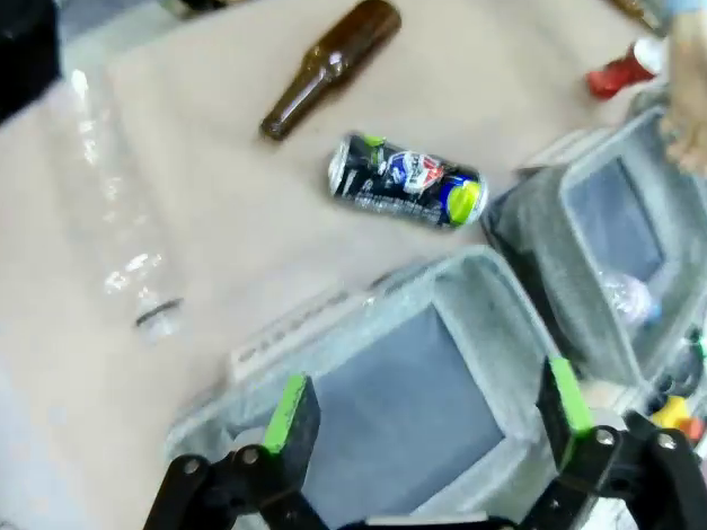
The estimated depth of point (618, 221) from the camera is 43.2 cm.
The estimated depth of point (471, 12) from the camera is 44.9 cm.
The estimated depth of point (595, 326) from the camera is 30.4 cm.
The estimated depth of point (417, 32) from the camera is 42.0 cm.
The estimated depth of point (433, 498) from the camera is 32.9 cm.
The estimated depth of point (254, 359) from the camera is 28.1 cm.
